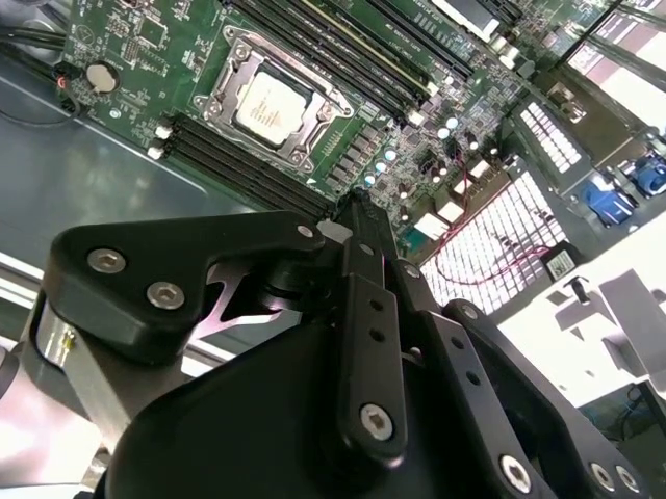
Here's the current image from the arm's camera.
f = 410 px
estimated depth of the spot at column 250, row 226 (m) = 0.11
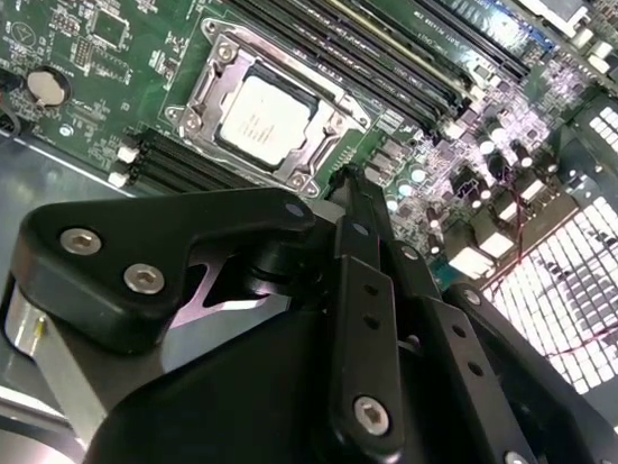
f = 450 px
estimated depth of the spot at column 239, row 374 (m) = 0.07
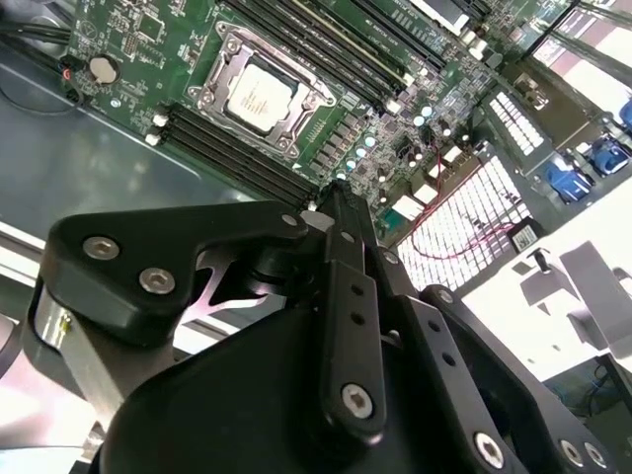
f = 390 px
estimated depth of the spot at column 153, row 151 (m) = 0.34
